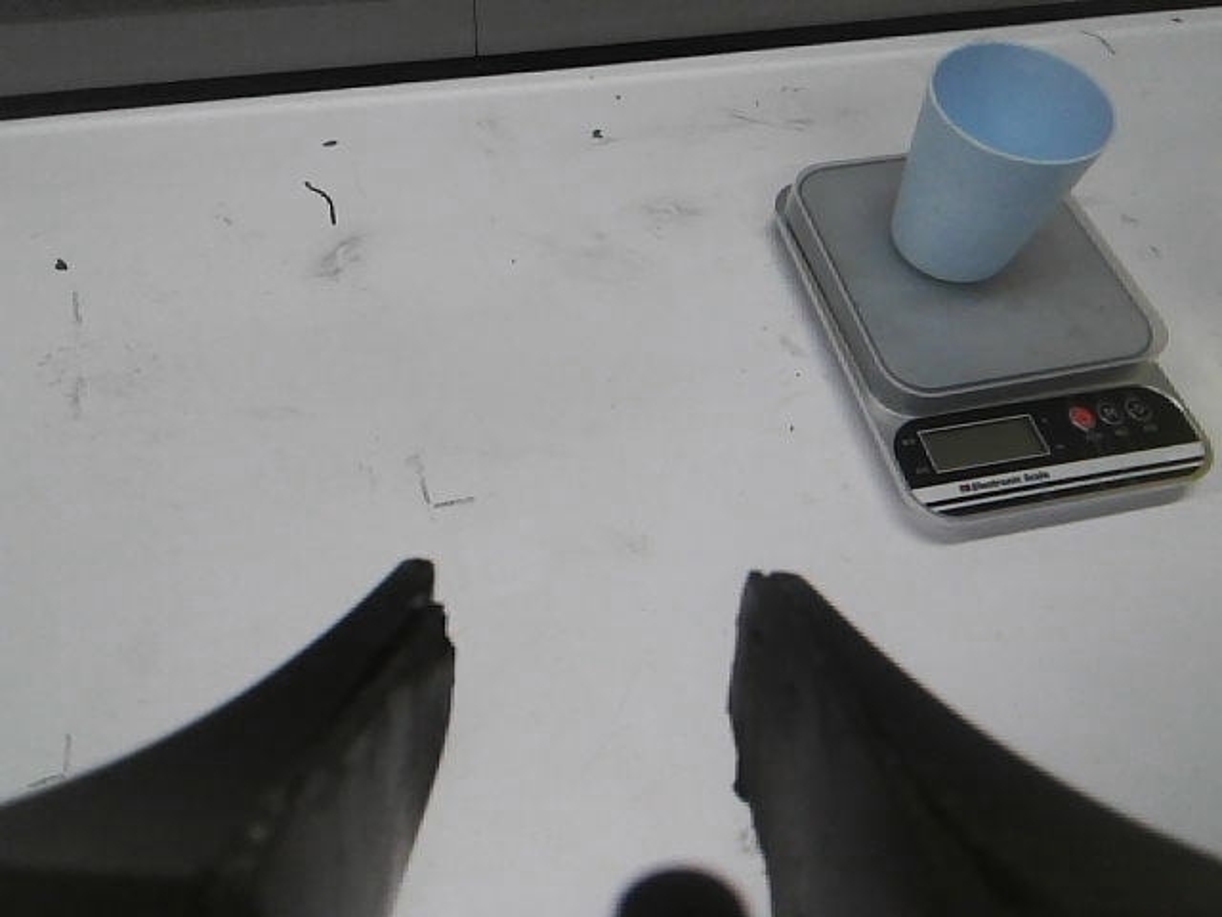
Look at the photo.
Looking at the image, the scale at (1020, 409) is positioned relative to the cup in this vertical direction: down.
With the camera unmoved, the horizontal direction the cup must move in to be centred is left.
To be in the horizontal centre of the wrist-camera image, the scale at (1020, 409) would need to be nudged to the left.
